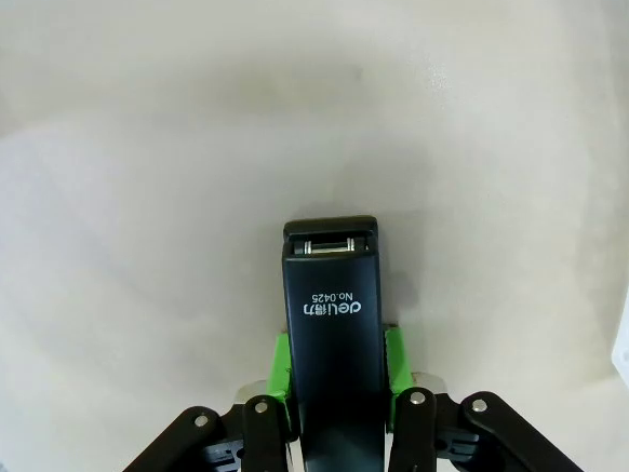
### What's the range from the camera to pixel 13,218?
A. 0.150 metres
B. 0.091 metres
A. 0.150 metres

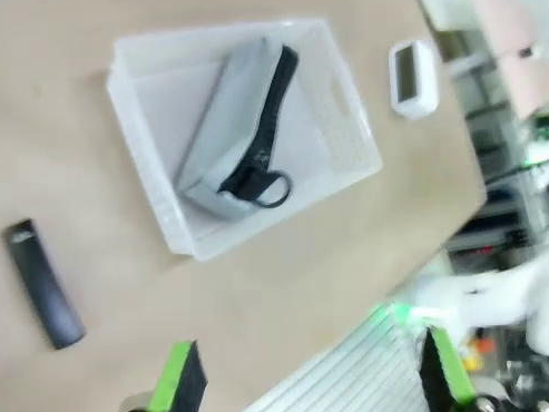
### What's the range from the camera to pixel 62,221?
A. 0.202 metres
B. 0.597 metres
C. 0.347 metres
C. 0.347 metres

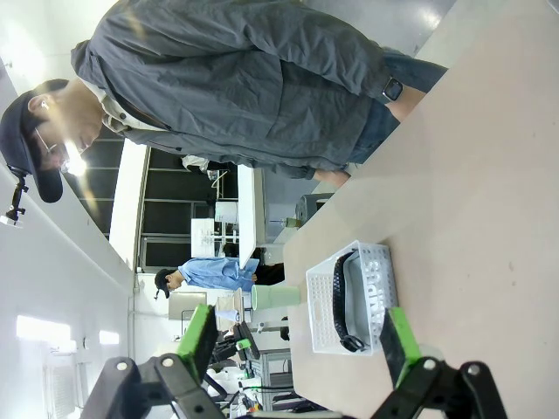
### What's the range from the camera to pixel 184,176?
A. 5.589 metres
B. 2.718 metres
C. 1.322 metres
A. 5.589 metres

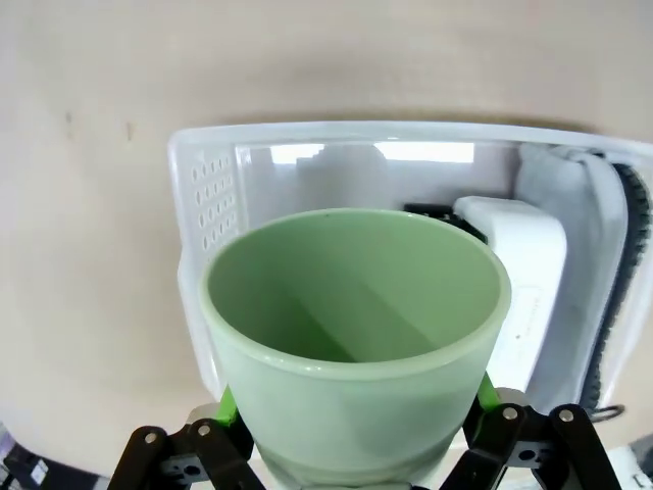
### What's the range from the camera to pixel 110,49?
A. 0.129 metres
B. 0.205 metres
B. 0.205 metres

